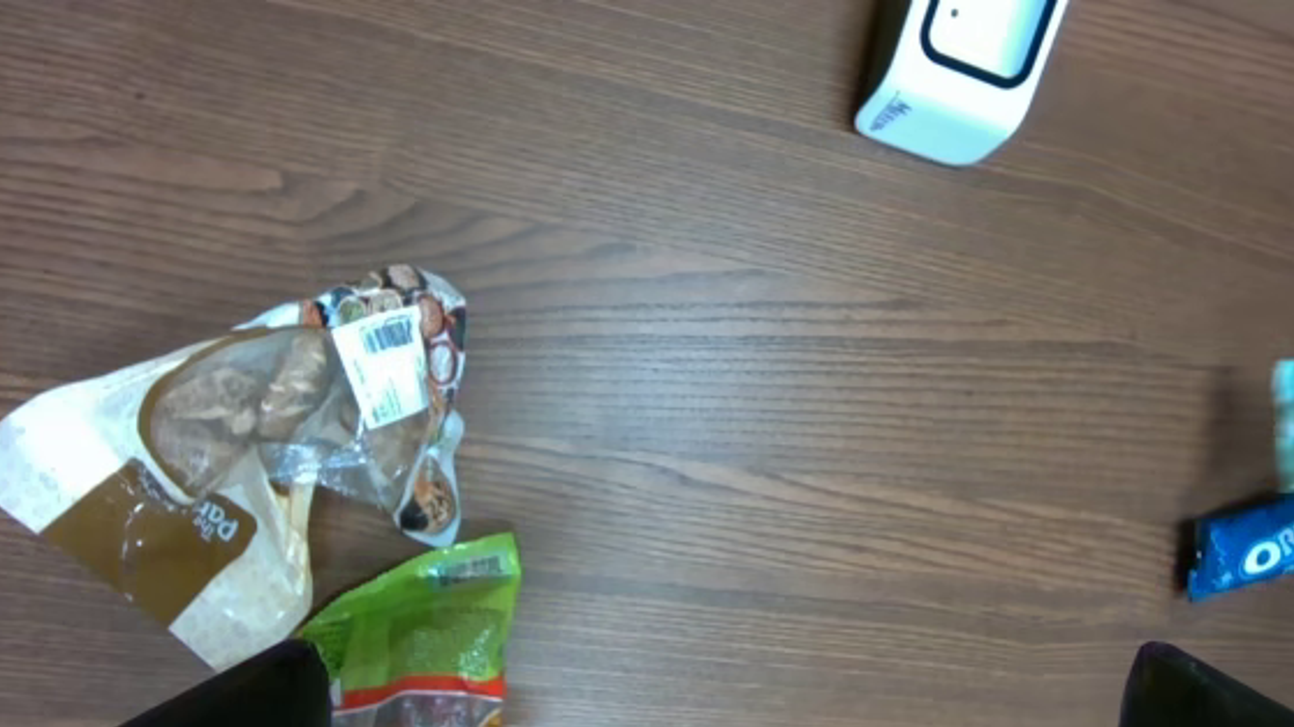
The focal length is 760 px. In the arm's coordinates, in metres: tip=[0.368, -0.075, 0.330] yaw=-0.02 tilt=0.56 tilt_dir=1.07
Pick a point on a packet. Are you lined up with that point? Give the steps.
Packet: at (158, 464)
Spot straight below the gripper: (542, 499)
Gap right in the picture ≈ -0.172 m
Gap up in the picture ≈ 0.020 m
Picture right, in the arm's axes = (cos(yaw), sin(yaw)) = (cos(-0.02), sin(-0.02)) = (1.000, -0.020)
Picture up, in the arm's axes = (-sin(yaw), cos(yaw)) = (0.020, 1.000)
Move = gap right × picture right + gap up × picture up = -0.172 × (1.000, -0.020) + 0.020 × (0.020, 1.000) = (-0.172, 0.023) m
Goal = tip + move = (0.368, -0.075) + (-0.172, 0.023) = (0.196, -0.052) m
Length of the move = √((-0.172)² + 0.023²) = 0.174 m
Lined up (within 0.02 m)? 0.174 ≥ 0.02, so no
